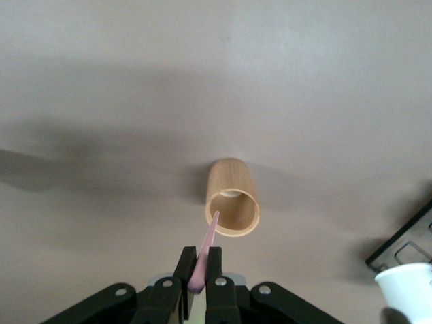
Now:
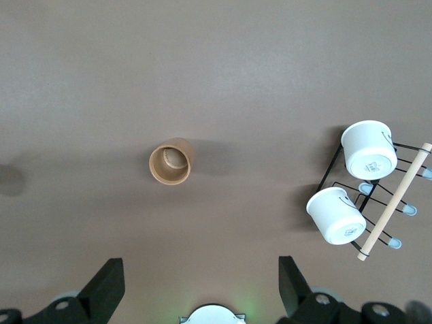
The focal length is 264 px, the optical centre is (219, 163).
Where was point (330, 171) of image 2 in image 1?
[409, 229]
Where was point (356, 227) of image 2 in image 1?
out of view
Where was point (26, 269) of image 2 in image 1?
[23, 269]
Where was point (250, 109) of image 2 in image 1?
[336, 141]
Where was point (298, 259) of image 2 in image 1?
[336, 308]
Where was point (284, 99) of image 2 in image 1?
[383, 135]
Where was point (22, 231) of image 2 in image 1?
[22, 229]
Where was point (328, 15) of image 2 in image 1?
out of view
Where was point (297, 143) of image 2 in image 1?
[379, 190]
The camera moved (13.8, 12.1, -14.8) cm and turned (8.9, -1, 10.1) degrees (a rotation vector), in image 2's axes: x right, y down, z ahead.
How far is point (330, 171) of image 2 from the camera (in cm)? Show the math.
In image 1: (409, 229)
Lens distortion: small
Without the rotation = (409, 229) rotated by (-8.9, 1, -10.1) degrees = (437, 238)
Shift in x = 437 − 330 = 107 px
Pixels from centre = 437 − 219 = 218 px
Depth = (focal length × move right − pixels from centre × move ahead) / shift = (264 × 13.8 − 218 × (-14.8)) / 107 = (3643.2 − (-3226.4)) / 107 = 6869.6 / 107 = 64.2 cm
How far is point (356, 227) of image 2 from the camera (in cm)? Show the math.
In image 1: out of view, so can't triangulate
Depth ≈ 51.0 cm
